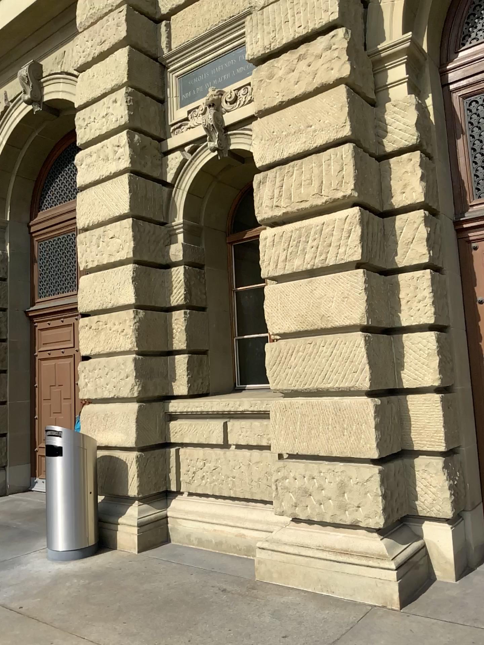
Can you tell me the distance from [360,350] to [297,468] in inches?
42.7

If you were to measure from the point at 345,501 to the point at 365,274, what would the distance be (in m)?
1.82

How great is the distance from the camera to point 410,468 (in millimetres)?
4402

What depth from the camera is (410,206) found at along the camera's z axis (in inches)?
178

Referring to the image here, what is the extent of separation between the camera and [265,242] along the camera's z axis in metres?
4.59

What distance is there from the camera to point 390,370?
4.40 meters

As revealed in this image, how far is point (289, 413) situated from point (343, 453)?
1.75ft

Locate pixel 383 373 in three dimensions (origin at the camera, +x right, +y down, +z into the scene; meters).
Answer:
(1.16, 0.47, 4.38)

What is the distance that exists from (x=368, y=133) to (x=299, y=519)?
10.7 feet

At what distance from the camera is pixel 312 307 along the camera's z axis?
4414 mm

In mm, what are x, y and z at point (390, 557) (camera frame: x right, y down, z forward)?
(1052, 1696, 3773)

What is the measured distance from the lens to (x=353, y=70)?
14.5 feet

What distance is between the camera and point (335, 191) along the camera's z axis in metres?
4.35

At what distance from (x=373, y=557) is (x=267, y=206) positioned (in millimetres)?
2857

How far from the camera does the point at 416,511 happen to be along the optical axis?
4414 millimetres

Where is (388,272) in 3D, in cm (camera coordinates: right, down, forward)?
(122, -36, 445)

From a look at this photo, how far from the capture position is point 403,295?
446cm
